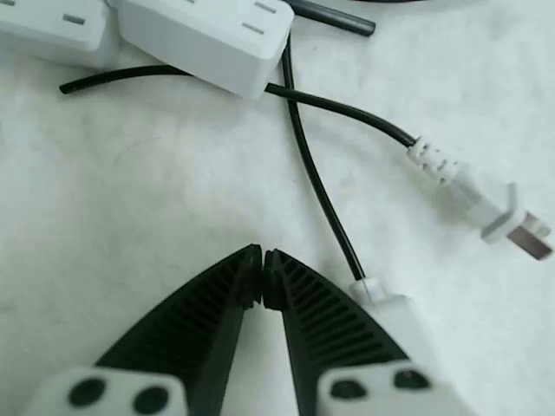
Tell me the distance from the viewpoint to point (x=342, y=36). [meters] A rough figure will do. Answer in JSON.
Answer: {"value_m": 0.14}
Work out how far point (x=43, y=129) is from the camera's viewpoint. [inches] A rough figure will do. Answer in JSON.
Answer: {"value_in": 6}
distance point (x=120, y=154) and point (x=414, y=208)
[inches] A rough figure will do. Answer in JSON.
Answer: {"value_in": 4}
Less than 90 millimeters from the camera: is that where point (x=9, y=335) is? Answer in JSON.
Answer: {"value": false}
